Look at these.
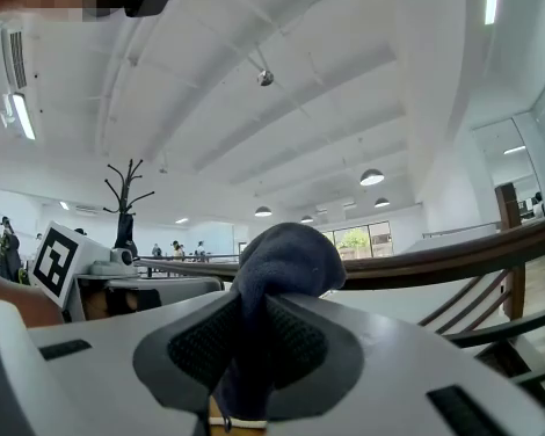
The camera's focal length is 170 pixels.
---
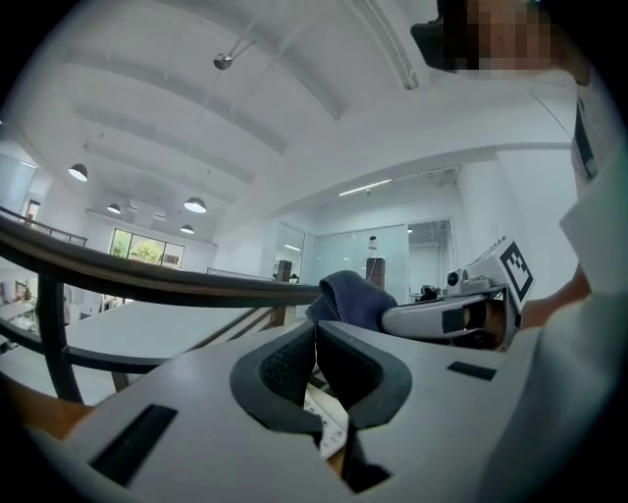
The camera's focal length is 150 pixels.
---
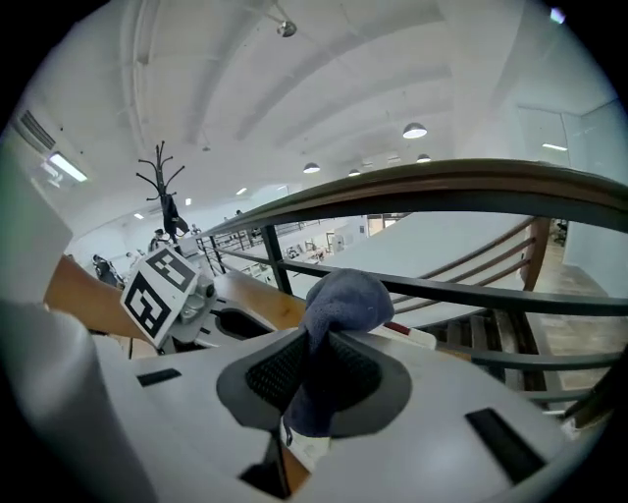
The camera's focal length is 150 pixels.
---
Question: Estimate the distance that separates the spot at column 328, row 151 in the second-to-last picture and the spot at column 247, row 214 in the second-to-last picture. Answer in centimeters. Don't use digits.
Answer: Two hundred ninety centimetres

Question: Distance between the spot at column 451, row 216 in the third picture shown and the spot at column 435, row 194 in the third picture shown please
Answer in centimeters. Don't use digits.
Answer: One hundred seventy-one centimetres

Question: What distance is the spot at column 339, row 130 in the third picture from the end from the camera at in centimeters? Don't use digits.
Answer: Four hundred forty-three centimetres

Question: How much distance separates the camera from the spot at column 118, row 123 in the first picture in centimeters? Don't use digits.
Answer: Two hundred eighty-one centimetres

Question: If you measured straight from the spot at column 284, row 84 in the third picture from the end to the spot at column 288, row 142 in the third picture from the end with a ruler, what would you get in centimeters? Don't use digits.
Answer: One hundred eighty-nine centimetres

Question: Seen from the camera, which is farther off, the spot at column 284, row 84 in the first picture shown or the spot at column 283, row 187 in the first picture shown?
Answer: The spot at column 283, row 187 in the first picture shown

